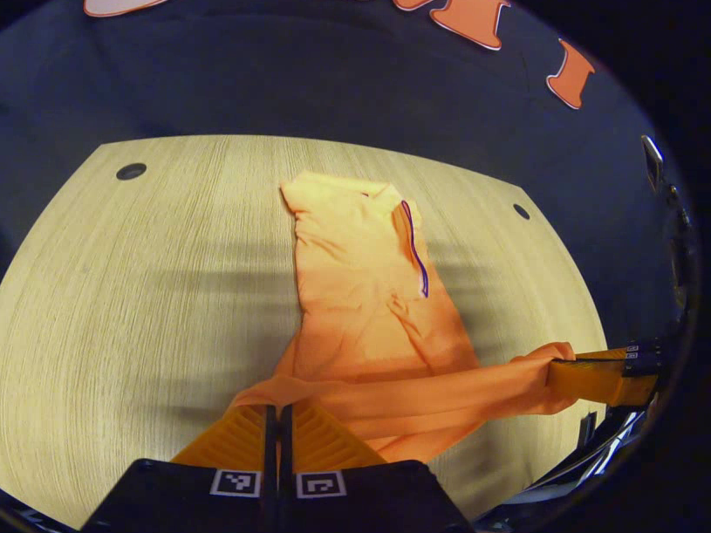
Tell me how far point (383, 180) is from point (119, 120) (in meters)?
0.563

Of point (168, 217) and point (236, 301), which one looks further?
point (168, 217)

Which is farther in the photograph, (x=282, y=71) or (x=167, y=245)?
(x=282, y=71)

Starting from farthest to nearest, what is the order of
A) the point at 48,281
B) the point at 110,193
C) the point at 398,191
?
the point at 398,191, the point at 110,193, the point at 48,281

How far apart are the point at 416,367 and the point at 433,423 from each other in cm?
7.7

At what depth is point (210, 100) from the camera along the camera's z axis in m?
0.378

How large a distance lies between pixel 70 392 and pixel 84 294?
135mm

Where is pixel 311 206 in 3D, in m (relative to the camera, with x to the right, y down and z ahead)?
(-0.059, -0.097, 0.383)

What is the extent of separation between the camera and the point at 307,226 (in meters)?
0.352

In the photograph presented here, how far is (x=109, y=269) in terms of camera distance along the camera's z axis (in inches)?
9.29

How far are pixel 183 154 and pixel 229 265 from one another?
343mm

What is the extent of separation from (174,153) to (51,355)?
472 millimetres

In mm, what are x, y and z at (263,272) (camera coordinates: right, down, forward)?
(-103, 7, 301)

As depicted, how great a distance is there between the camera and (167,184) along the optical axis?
366 mm

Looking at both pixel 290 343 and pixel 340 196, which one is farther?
pixel 340 196

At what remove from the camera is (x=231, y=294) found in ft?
0.885

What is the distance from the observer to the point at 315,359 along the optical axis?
9.37 inches

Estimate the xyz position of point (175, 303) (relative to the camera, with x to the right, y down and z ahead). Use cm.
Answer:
(-18.3, 4.3, 24.1)

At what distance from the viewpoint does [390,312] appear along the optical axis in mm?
300

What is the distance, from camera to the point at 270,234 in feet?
1.131

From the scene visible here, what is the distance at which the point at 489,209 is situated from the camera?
1.955 ft

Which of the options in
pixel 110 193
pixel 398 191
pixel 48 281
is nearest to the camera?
pixel 48 281

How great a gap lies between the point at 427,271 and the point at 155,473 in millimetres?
361
